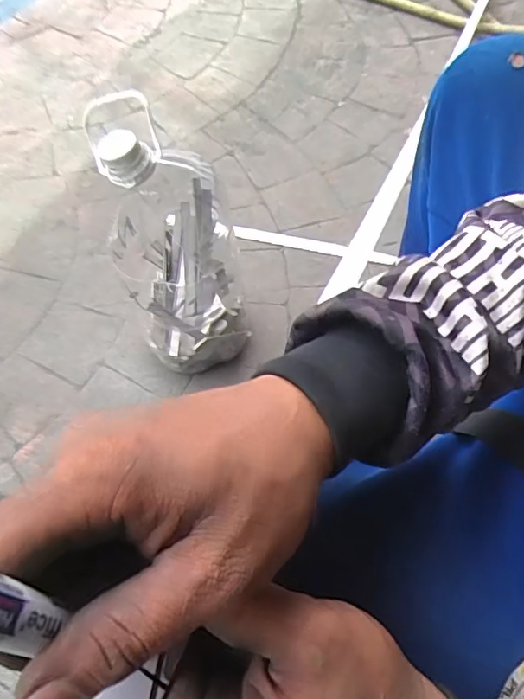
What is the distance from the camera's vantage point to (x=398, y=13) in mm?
1215

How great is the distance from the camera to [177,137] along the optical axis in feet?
3.30

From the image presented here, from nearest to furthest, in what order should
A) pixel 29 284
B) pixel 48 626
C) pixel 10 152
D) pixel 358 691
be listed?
pixel 48 626 → pixel 358 691 → pixel 29 284 → pixel 10 152

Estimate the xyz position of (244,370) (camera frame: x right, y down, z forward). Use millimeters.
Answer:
(-27, 32, 760)

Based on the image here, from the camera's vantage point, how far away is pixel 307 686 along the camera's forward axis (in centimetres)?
16.7

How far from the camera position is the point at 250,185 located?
94.0cm

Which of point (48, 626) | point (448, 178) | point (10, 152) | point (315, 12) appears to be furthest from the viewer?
point (315, 12)

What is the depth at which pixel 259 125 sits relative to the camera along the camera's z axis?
1.01m

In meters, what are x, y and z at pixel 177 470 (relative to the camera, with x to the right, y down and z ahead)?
(-0.024, 0.034, 0.144)

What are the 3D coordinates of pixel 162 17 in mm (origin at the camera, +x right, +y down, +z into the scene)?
(-224, -751, 1142)

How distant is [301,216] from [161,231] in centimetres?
31.6

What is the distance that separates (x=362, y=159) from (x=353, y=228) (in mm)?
175

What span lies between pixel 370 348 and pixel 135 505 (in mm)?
107

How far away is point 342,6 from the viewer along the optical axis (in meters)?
1.22

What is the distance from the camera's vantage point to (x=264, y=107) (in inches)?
40.81

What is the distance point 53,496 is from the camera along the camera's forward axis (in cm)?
13.2

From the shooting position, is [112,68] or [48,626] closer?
[48,626]

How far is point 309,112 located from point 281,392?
1.00 metres

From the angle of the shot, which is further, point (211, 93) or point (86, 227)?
point (211, 93)

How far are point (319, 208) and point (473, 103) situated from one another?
546 millimetres

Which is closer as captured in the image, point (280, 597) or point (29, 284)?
point (280, 597)

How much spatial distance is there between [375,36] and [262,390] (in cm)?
127.4

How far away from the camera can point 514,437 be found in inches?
11.44
